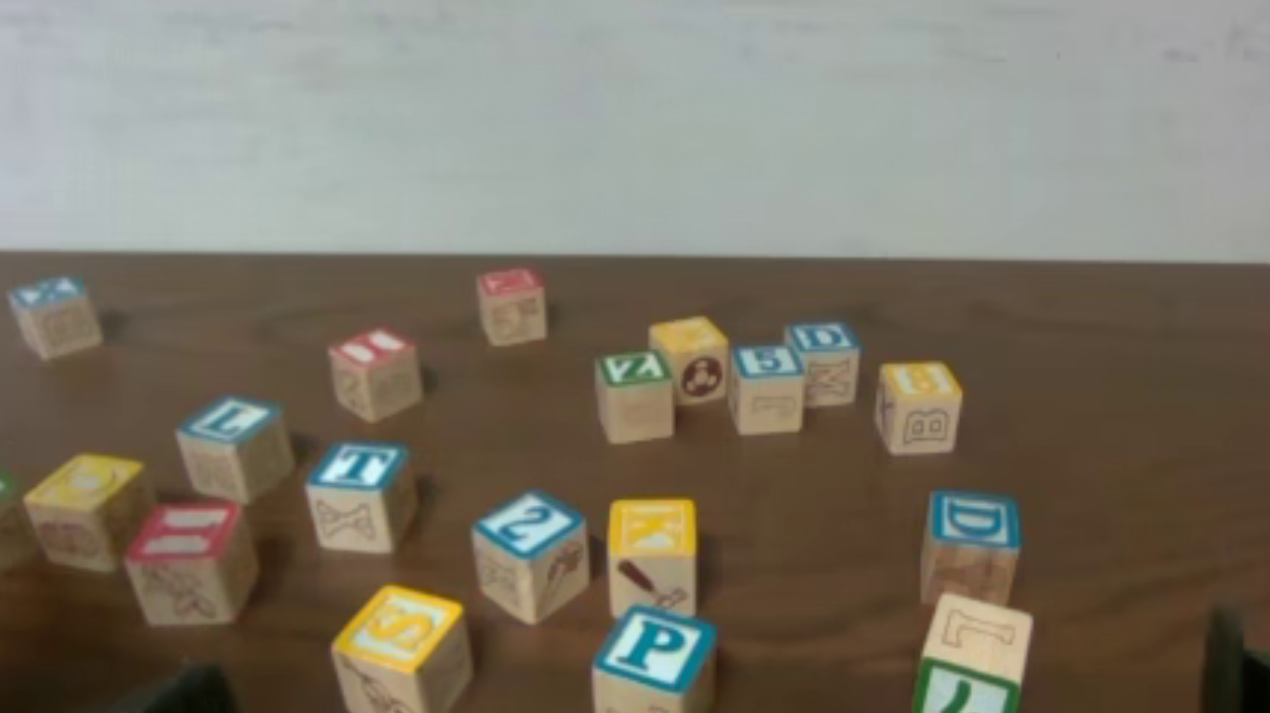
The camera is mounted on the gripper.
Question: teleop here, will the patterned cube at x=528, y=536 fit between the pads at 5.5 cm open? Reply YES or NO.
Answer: YES

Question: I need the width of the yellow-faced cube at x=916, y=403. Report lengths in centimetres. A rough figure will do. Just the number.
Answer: 4

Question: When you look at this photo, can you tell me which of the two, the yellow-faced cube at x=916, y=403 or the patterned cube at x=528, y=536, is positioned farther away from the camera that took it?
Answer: yellow-faced cube

